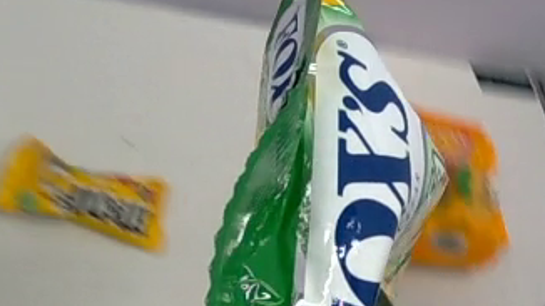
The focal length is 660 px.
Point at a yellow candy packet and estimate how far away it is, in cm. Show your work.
Pixel: (121, 206)
Opposite edges: (2, 170), (162, 213)
Apparent size = sqrt((162 - 2)^2 + (213 - 170)^2) = 166 px
Actual size ≈ 13.1 cm
Depth = focal length * actual size / apparent size = 660 * 13.1 / 166 = 52.1 cm
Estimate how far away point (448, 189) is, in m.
0.684
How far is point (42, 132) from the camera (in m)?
0.570
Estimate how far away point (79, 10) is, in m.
0.641
